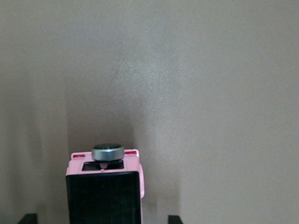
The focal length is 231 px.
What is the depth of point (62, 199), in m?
0.184
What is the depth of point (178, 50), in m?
0.173
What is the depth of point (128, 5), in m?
0.169
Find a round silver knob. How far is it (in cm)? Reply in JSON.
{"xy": [107, 151], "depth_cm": 13.9}
